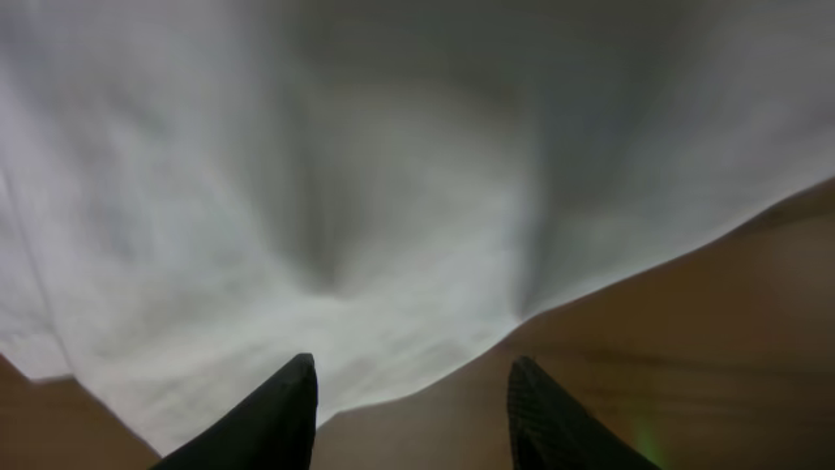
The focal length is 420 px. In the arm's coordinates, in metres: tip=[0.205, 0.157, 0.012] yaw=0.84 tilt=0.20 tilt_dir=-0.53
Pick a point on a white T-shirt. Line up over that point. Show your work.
White T-shirt: at (390, 196)
Going straight down, the gripper lands at: (410, 311)
Error right in the image ≈ -0.004 m
Error up in the image ≈ 0.036 m
Image right, in the arm's axes = (cos(yaw), sin(yaw)) = (cos(0.84), sin(0.84)) = (0.667, 0.745)
Image up, in the arm's axes = (-sin(yaw), cos(yaw)) = (-0.745, 0.667)
Move = error right * image right + error up * image up = -0.004 * (0.667, 0.745) + 0.036 * (-0.745, 0.667) = (-0.029, 0.021) m
Target = tip + move = (0.205, 0.157) + (-0.029, 0.021) = (0.176, 0.178) m
Distance to move = sqrt((-0.029)^2 + 0.021^2) = 0.036 m
Lined up already (within 0.02 m)? 0.036 >= 0.02, so no
